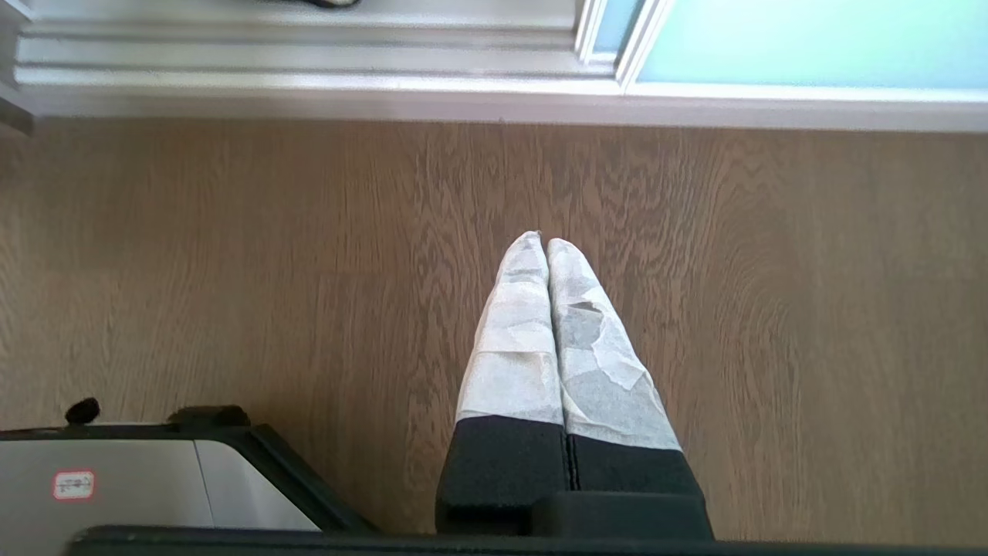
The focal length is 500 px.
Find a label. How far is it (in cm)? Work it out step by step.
Location: (73, 485)
Edge pixels: (53, 484), (94, 484)
Apparent span = 94 - 53 = 41 px
Physical span ≈ 3.1 cm
Depth = focal length * physical span / apparent span = 500 * 3.1 / 41 = 37.8 cm
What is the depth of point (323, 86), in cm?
64.6
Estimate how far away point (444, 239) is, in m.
0.68
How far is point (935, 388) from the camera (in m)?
0.66
